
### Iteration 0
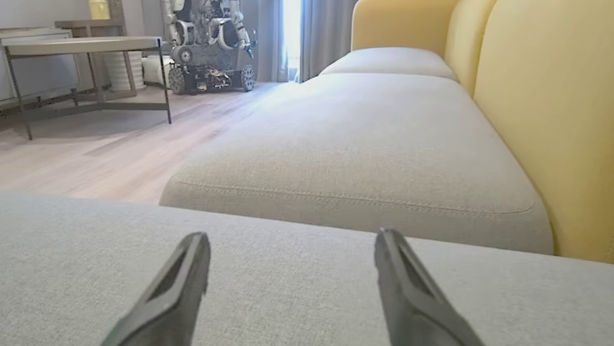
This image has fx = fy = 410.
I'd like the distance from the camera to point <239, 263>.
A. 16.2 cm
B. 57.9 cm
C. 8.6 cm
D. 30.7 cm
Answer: D
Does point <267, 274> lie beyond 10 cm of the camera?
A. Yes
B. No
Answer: A
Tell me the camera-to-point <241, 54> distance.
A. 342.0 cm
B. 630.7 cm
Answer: A
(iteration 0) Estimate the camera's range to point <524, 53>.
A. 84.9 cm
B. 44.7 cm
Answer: A
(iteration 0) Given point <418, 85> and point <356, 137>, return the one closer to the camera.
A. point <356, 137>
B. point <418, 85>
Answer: A

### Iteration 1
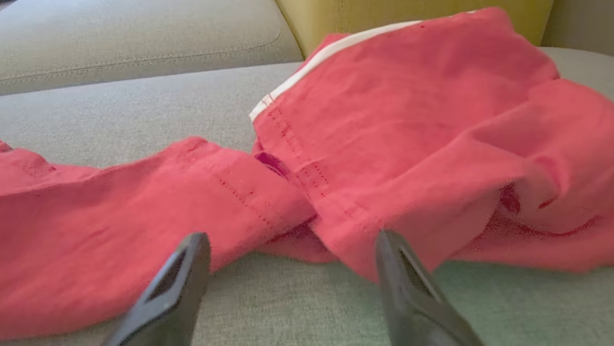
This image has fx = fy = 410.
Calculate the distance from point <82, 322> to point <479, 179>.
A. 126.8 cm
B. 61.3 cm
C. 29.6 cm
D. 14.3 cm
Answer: D
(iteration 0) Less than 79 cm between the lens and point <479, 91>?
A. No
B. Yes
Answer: A
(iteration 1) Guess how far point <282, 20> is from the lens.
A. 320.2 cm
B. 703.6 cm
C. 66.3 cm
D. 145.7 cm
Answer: C
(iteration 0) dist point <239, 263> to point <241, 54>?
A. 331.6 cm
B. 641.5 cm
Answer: A
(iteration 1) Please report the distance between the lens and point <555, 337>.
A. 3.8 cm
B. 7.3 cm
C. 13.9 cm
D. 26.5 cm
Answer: C
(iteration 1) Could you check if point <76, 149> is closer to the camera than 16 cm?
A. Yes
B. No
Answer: B
